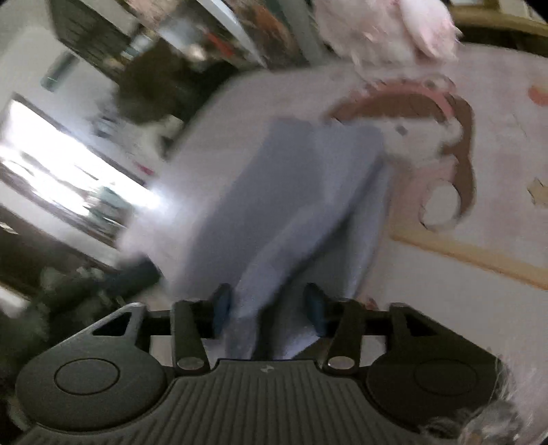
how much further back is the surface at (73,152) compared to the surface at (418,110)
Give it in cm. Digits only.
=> 185.9
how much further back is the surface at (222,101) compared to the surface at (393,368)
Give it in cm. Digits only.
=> 57.1
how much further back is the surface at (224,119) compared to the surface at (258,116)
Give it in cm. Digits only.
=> 9.9
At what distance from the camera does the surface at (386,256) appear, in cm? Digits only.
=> 18.1
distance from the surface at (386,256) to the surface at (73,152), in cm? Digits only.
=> 297.3
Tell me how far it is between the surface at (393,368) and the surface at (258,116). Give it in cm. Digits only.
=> 45.1
